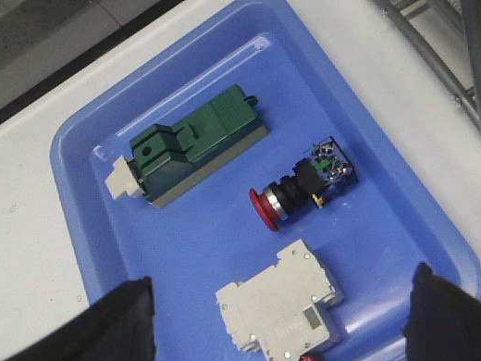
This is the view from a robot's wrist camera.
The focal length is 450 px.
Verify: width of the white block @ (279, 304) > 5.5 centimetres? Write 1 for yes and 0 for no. 1
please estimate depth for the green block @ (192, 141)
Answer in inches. 15 inches
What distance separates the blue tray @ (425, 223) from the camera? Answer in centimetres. 29 centimetres
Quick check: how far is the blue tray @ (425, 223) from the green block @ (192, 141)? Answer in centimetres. 20 centimetres
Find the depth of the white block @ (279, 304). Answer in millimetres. 297 millimetres
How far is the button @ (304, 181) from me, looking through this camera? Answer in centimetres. 32 centimetres
